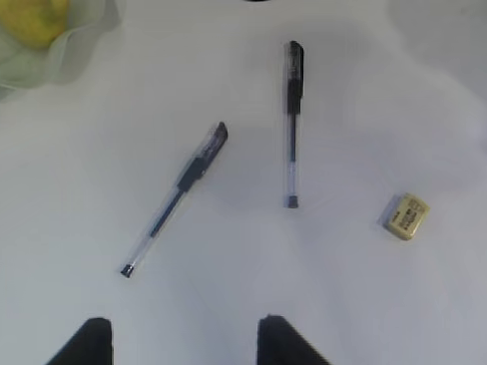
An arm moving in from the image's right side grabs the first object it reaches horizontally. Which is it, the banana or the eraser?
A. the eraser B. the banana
A
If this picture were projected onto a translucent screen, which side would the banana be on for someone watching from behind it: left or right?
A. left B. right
B
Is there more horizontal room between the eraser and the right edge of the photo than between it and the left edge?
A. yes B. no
B
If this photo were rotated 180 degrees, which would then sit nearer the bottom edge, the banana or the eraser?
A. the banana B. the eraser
A
